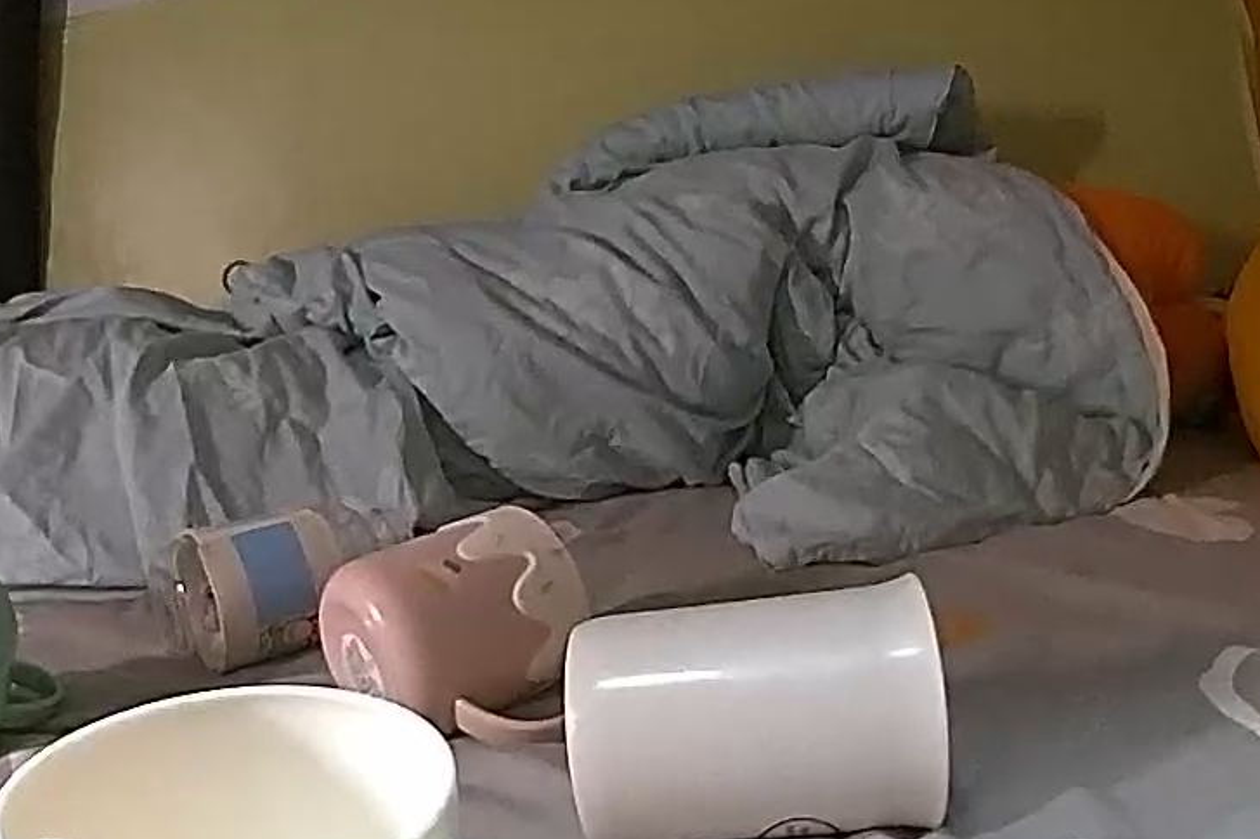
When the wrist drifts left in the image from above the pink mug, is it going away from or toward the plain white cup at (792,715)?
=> Away from.
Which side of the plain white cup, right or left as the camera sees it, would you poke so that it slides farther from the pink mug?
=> Left.
